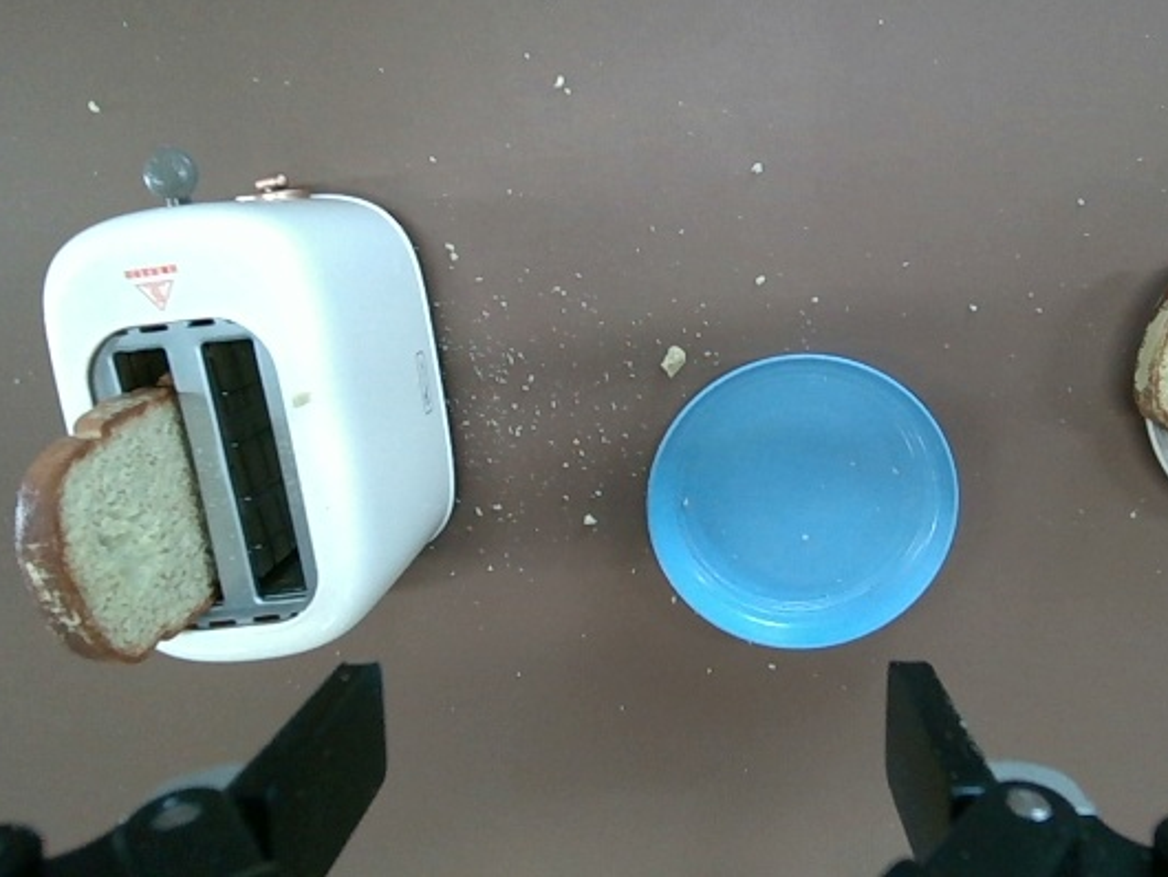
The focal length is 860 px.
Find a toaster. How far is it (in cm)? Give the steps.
Position in the image: (272, 302)
Edge pixels: (213, 202), (303, 651)
Span in the image = sqrt((303 - 213)^2 + (651 - 202)^2) = 458 px
Physical span: about 21.8 cm
Distance = focal length * physical span / span in the image = 860 * 21.8 / 458 = 40.9 cm
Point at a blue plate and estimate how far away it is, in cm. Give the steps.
Position in the image: (805, 485)
Edge pixels: (649, 501), (957, 501)
Span in the image = 957 - 649 = 308 px
Physical span: about 19.7 cm
Distance = focal length * physical span / span in the image = 860 * 19.7 / 308 = 55.0 cm
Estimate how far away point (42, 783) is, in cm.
61.3
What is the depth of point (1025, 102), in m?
0.519
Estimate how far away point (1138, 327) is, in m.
0.545
